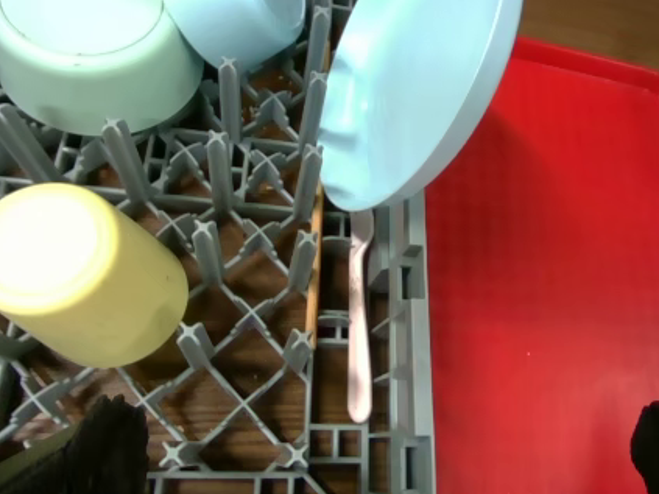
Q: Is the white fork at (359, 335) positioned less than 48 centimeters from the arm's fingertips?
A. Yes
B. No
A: A
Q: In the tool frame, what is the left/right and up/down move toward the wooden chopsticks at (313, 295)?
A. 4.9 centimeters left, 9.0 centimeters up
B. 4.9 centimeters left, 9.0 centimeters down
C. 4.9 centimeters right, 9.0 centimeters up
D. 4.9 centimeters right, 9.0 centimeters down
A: B
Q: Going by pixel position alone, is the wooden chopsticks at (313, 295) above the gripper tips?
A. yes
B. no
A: A
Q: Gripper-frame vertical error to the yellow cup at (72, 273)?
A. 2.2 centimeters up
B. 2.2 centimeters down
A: B
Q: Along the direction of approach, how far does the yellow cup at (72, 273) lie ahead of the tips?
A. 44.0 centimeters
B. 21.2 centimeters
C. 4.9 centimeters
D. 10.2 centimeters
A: D
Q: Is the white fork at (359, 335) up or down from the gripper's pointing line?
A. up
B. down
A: B
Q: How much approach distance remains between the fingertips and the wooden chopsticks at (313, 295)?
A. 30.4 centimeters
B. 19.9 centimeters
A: B
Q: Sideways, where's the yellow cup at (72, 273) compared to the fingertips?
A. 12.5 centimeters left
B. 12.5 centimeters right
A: A
